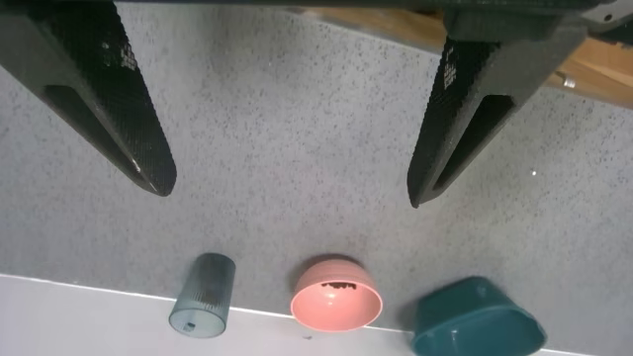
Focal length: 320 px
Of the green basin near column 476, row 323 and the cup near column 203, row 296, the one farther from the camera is the green basin.
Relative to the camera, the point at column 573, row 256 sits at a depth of 559 millimeters.
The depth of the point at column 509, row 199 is 478 millimeters.
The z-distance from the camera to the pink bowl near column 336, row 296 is 584 millimeters.
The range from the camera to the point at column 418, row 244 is 538 millimeters.
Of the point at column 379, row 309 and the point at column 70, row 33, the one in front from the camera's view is the point at column 70, row 33.
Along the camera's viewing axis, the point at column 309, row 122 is 401 millimeters out.
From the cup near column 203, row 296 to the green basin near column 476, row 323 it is 545 millimeters.
